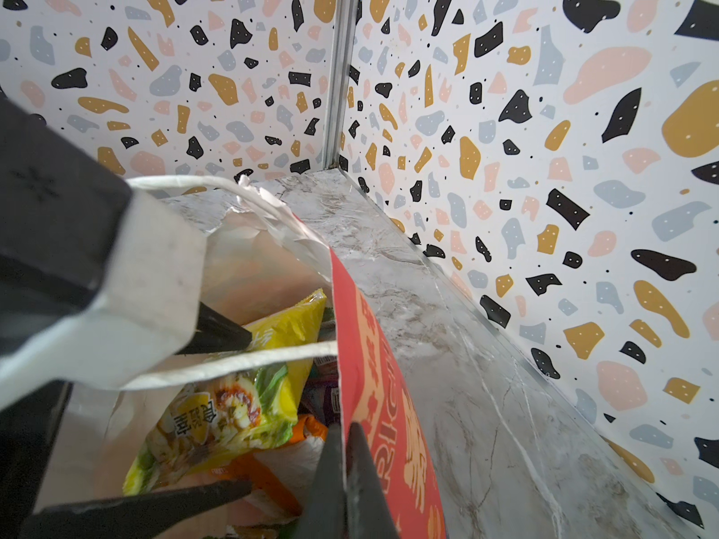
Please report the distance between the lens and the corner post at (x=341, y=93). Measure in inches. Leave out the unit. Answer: 27.3
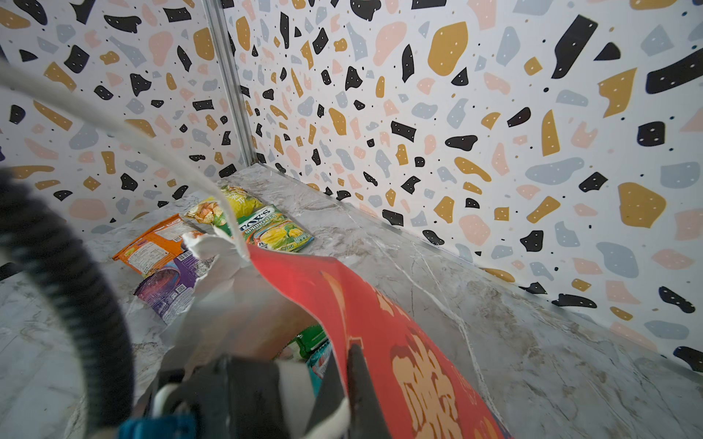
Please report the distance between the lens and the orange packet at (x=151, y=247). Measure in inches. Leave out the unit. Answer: 18.3
